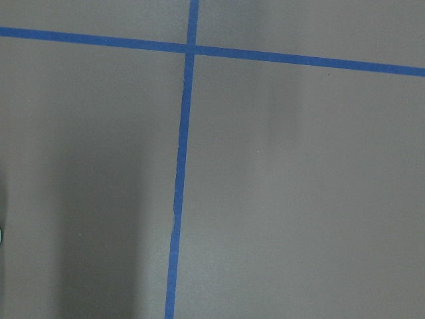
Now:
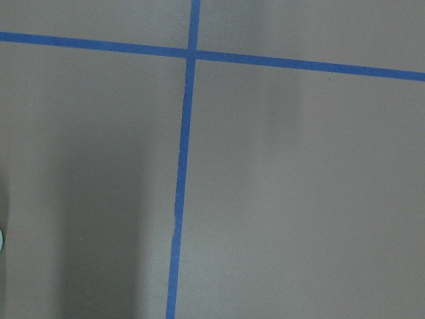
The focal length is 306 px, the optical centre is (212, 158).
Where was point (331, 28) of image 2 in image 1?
[330, 23]
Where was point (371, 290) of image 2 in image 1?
[370, 286]
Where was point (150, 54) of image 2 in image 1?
[149, 49]
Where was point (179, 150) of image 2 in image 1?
[178, 146]
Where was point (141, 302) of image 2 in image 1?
[140, 298]
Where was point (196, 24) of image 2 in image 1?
[195, 19]
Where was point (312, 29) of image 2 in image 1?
[312, 24]
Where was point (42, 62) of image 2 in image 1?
[40, 57]
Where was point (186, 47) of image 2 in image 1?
[185, 42]
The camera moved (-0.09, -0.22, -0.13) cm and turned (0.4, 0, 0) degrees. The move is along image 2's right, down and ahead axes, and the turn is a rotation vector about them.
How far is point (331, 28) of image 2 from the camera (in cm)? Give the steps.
In image 1: (330, 23)
Lens distortion: small
Without the rotation = (330, 23) rotated by (-0.4, 0, 0) degrees = (330, 26)
Disparity in y = 26 - 28 = -2 px, too small to triangulate
Depth ≈ 35.5 cm
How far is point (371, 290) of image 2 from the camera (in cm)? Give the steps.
In image 1: (370, 286)
Lens distortion: small
Without the rotation = (370, 286) rotated by (-0.4, 0, 0) degrees = (370, 289)
Disparity in x = 370 - 371 = -1 px, too small to triangulate
Depth ≈ 35.9 cm
